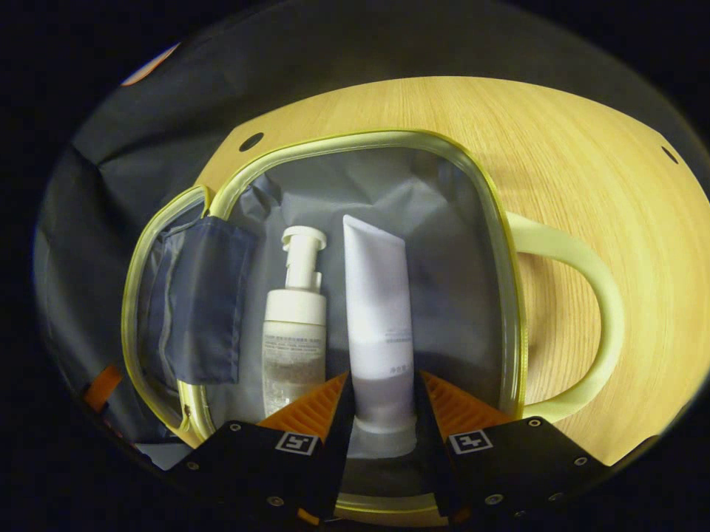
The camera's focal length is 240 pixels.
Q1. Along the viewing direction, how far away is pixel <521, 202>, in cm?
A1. 15.8

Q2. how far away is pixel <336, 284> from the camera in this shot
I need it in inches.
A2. 7.0

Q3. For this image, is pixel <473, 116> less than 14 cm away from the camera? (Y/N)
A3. N.

